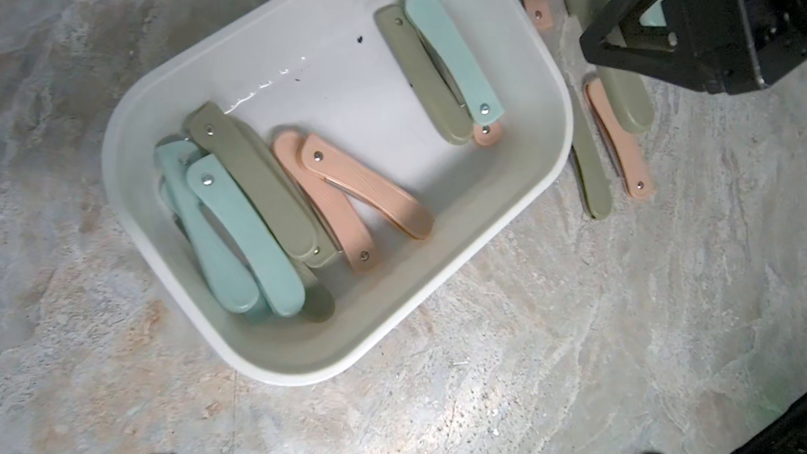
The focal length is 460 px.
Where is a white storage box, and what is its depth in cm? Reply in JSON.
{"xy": [288, 70], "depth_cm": 29.2}
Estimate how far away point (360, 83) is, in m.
0.308
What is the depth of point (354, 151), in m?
0.303
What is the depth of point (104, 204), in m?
0.260
